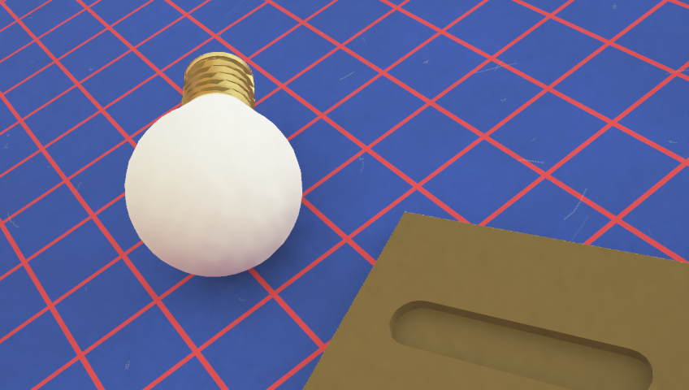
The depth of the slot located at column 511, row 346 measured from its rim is 0.4 cm.
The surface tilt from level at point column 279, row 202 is 86°.
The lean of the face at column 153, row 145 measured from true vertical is 71°.
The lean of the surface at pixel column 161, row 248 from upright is 5°.
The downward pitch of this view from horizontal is 42°.
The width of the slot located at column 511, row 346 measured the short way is 1.6 cm.
